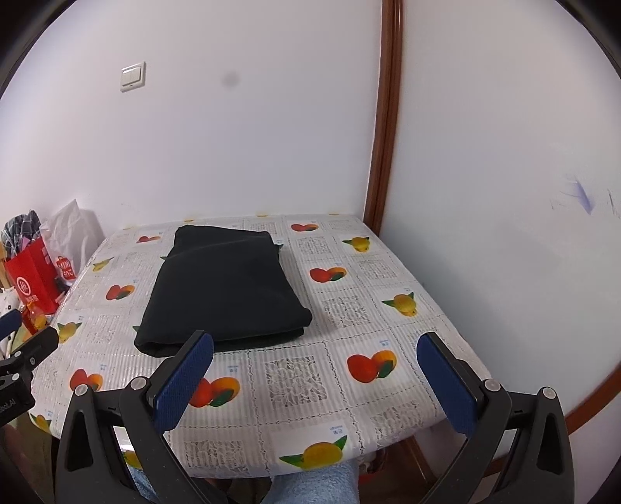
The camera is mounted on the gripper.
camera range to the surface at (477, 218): 45.2 centimeters.
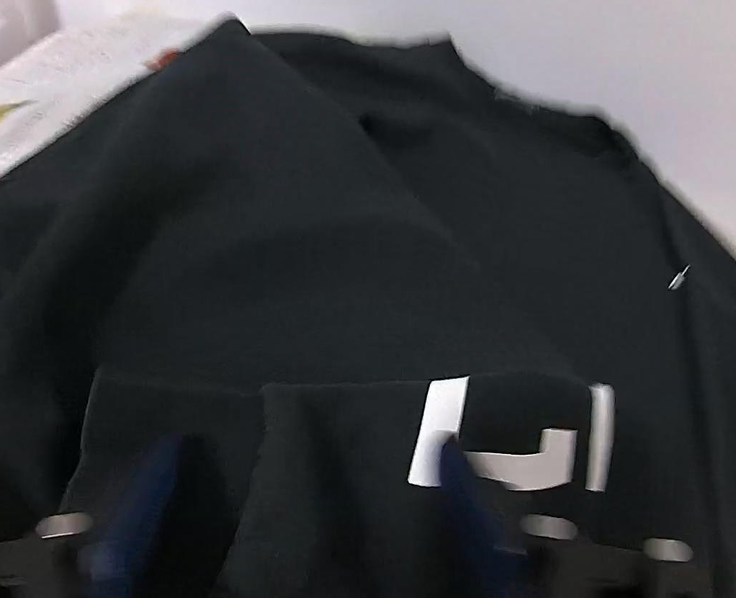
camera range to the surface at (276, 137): 19.0 centimeters.
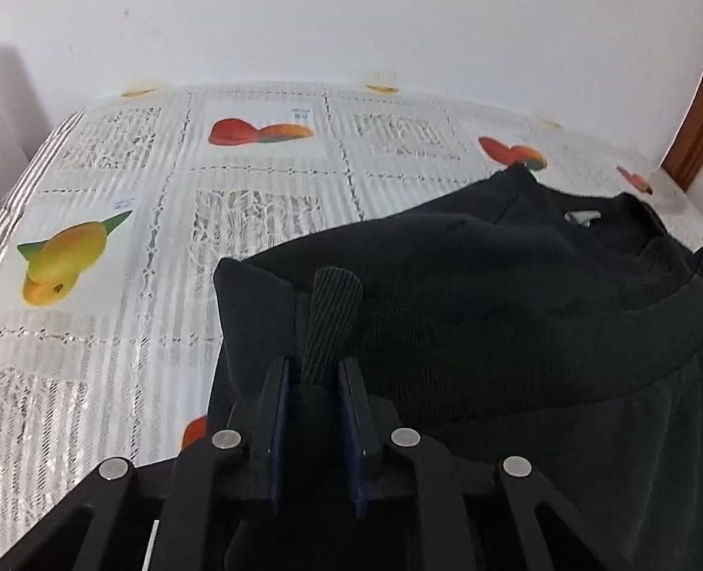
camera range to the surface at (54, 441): 11.1 centimeters.
